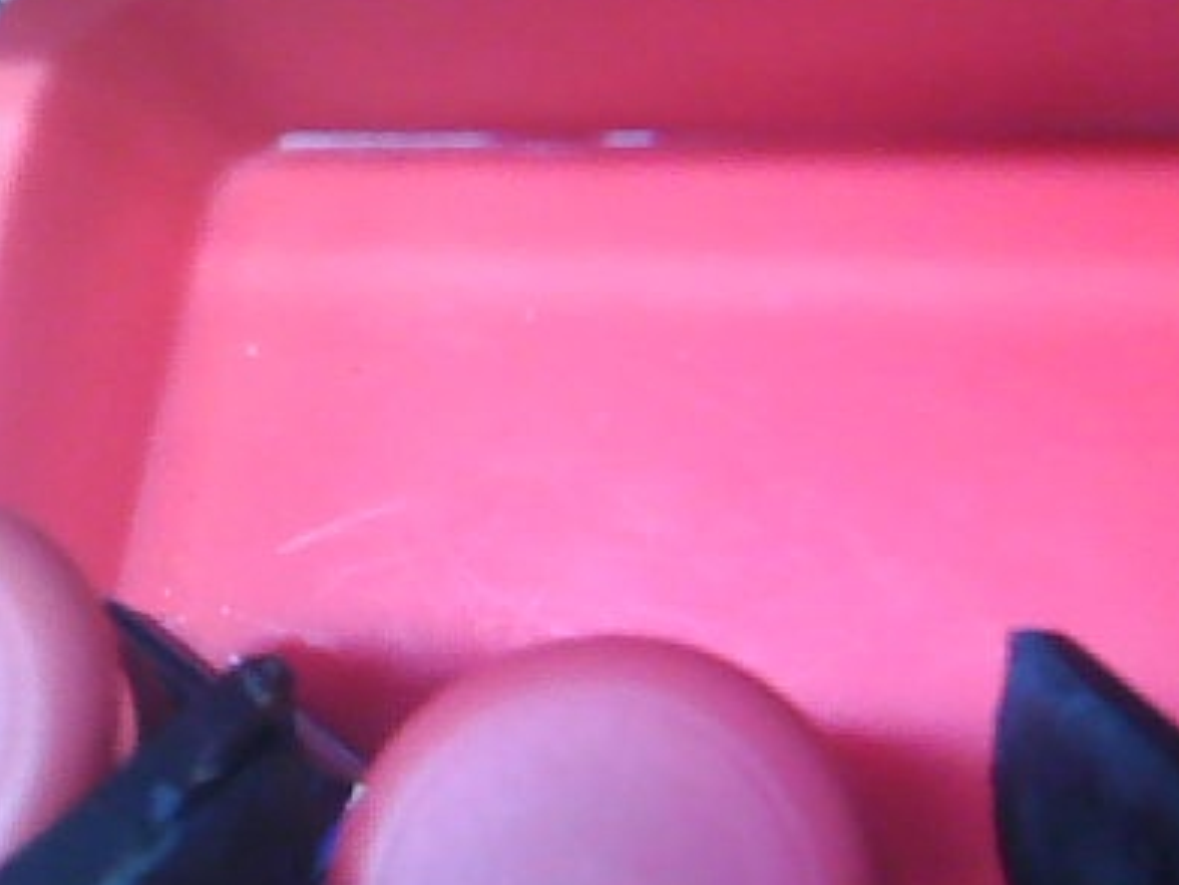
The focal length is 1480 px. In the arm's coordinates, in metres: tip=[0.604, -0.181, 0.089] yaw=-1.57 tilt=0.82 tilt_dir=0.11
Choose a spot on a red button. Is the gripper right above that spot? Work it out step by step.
Red button: at (603, 874)
Where the gripper would land: (675, 760)
Error right in the image ≈ -0.002 m
Error up in the image ≈ -0.011 m
Image right, in the arm's axes = (cos(yaw), sin(yaw)) = (cos(-1.57), sin(-1.57)) = (0.001, -1.000)
Image up, in the arm's axes = (-sin(yaw), cos(yaw)) = (1.000, 0.001)
Move = error right × image right + error up × image up = -0.002 × (0.001, -1.000) + (-0.011) × (1.000, 0.001) = (-0.011, 0.002) m
Target = tip + move = (0.604, -0.181) + (-0.011, 0.002) = (0.593, -0.179) m
Length of the move = √((-0.011)² + 0.002²) = 0.011 m
Lined up (within 0.02 m)? 0.011 < 0.02, so yes
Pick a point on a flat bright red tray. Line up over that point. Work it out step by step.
Flat bright red tray: at (888, 359)
Where the gripper would land: (675, 760)
Error right in the image ≈ 0.023 m
Error up in the image ≈ 0.059 m
Image right, in the arm's axes = (cos(yaw), sin(yaw)) = (cos(-1.57), sin(-1.57)) = (0.001, -1.000)
Image up, in the arm's axes = (-sin(yaw), cos(yaw)) = (1.000, 0.001)
Move = error right × image right + error up × image up = 0.023 × (0.001, -1.000) + 0.059 × (1.000, 0.001) = (0.059, -0.023) m
Target = tip + move = (0.604, -0.181) + (0.059, -0.023) = (0.663, -0.204) m
Length of the move = √(0.059² + (-0.023)²) = 0.063 m
Lined up before the move (within 0.02 m)? 0.063 ≥ 0.02, so no
